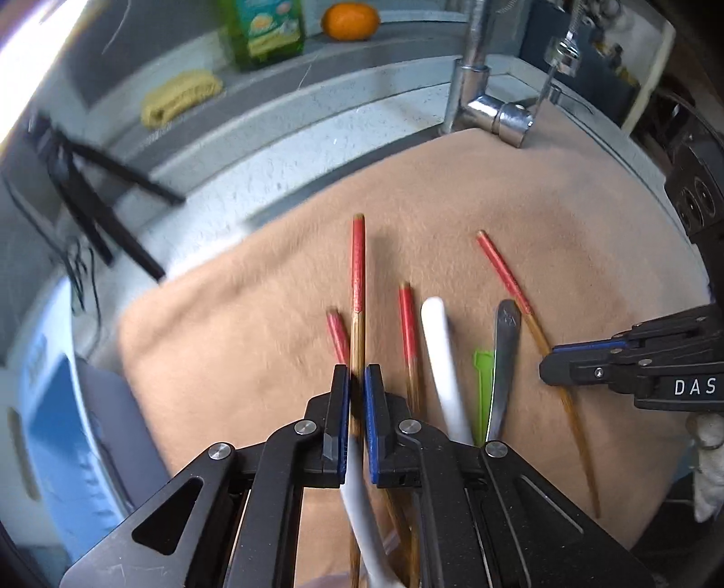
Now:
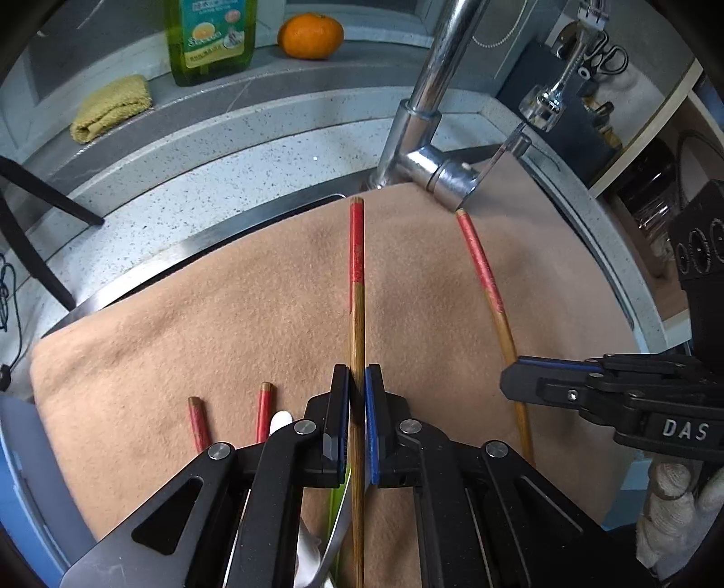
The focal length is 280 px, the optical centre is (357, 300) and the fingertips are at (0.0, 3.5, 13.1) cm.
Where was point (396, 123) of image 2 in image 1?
[454, 79]
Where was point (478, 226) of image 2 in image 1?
[537, 159]
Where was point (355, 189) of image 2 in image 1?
[427, 139]
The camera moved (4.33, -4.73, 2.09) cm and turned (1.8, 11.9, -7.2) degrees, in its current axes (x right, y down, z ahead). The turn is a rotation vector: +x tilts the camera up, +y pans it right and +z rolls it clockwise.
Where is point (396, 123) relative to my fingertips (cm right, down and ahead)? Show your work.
Same point in image 1: (454, 79)
Lens distortion: too large to triangulate
Depth by eye: about 19.2 cm
Right of the camera: about 3.2 cm
Down from the camera: about -14.3 cm
From the fingertips = (right, down, depth) - fingertips = (3.2, -14.3, 19.2) - (0.0, 3.5, 13.1) = (3.2, -17.8, 6.1) cm
Between the fingers? no
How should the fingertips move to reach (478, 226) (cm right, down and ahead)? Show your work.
Same point in image 1: (537, 159)
Lens distortion: too large to triangulate
Depth by eye: about 21.4 cm
Right of the camera: about 10.2 cm
Down from the camera: about -6.2 cm
From the fingertips = (right, down, depth) - fingertips = (10.2, -6.2, 21.4) - (0.0, 3.5, 13.1) = (10.2, -9.7, 8.3) cm
Between the fingers? no
